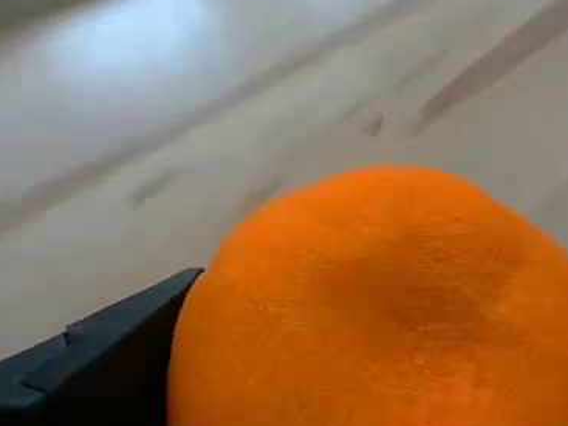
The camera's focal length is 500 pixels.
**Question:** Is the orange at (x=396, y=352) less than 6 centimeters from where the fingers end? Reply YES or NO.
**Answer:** YES.

